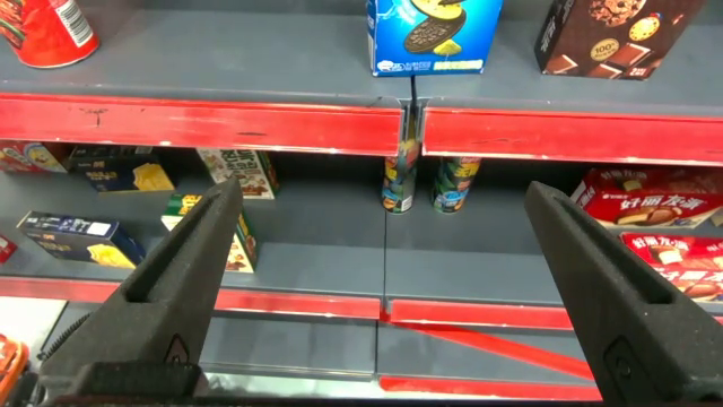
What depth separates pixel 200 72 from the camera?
326 millimetres

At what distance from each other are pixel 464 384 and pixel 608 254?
2.990 feet

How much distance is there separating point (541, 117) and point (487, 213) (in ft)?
1.339

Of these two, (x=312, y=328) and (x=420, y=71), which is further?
(x=312, y=328)

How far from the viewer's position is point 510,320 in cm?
63.2

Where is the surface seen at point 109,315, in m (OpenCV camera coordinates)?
(-0.051, 0.022, 0.073)

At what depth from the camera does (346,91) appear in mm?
311

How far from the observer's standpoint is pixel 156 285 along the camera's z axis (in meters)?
0.082

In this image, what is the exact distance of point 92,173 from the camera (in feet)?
2.292

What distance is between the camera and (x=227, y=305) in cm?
63.0

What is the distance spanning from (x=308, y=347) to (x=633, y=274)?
907mm

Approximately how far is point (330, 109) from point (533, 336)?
2.754 feet

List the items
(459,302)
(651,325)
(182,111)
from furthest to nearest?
(459,302), (182,111), (651,325)

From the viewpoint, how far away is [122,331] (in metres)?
0.070

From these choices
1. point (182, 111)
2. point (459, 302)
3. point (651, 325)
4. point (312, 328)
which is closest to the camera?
point (651, 325)

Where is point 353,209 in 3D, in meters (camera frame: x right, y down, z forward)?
(-0.023, 0.012, 0.709)

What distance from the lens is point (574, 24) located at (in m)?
0.292

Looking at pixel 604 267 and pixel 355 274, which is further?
pixel 355 274

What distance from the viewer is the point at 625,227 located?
2.203 ft

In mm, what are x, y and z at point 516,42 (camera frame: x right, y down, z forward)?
(145, -155, 358)

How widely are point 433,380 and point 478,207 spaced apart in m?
0.443

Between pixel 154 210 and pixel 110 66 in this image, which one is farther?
pixel 154 210

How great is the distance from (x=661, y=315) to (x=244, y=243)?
58.0 centimetres
